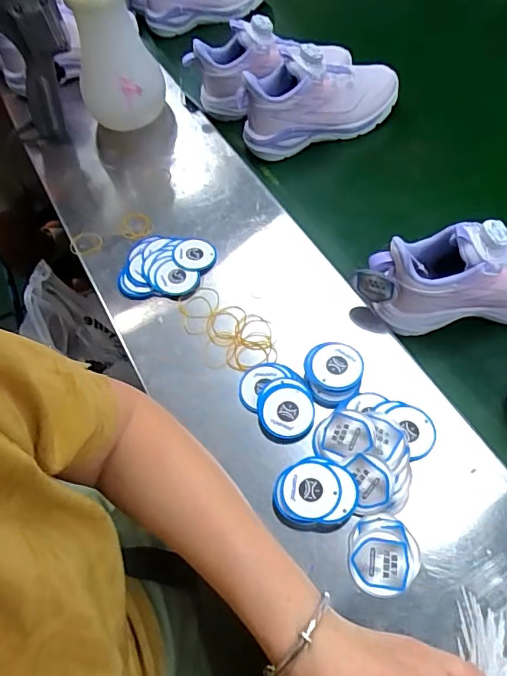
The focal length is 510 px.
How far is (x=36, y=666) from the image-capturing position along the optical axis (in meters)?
0.271

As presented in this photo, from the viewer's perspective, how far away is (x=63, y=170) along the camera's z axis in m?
0.680

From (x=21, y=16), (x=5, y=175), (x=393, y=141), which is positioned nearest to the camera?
(x=21, y=16)

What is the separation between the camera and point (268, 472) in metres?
0.437

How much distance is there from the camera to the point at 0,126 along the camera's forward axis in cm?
98.9

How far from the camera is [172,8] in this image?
814mm

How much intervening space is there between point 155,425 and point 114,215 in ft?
1.116

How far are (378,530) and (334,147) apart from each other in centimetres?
50.1

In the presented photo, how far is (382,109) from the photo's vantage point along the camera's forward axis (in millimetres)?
678

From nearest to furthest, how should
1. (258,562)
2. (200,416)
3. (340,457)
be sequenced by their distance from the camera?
1. (258,562)
2. (340,457)
3. (200,416)

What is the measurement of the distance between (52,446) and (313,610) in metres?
0.192

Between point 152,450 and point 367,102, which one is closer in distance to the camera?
point 152,450

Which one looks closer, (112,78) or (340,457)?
(340,457)

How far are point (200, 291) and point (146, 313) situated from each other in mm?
62

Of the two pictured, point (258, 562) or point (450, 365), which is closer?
point (258, 562)

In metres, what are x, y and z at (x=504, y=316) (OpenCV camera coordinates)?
(0.253, -0.021, 0.512)

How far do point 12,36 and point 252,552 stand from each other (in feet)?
1.975

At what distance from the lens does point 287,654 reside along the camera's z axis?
30.1 cm

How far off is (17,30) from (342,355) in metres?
0.512

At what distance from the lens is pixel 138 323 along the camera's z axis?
53.5cm

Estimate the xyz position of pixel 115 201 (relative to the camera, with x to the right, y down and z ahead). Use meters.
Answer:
(-0.170, -0.168, 0.631)

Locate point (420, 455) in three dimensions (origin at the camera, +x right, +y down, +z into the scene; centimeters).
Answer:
(14.4, 10.2, 43.4)

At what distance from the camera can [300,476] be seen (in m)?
0.420
